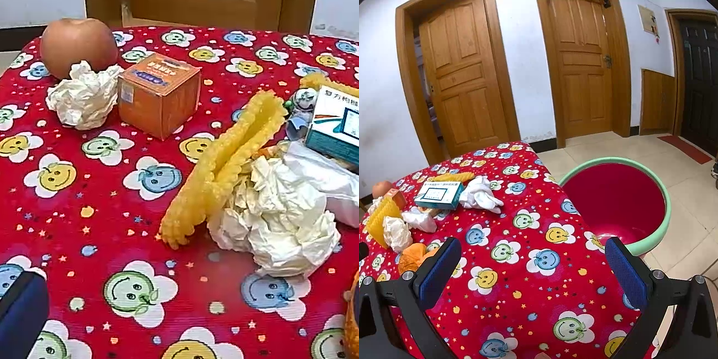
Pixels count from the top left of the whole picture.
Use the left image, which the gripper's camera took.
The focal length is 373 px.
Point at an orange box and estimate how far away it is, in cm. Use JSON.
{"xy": [159, 93], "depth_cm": 25.1}
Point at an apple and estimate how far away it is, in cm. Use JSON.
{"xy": [78, 45], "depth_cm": 31.4}
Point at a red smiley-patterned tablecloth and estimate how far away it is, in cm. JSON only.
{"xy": [146, 230], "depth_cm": 21.9}
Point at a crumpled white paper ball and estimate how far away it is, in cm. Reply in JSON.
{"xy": [283, 221], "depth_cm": 18.2}
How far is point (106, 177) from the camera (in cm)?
24.8
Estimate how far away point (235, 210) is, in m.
0.19
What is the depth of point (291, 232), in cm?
18.4
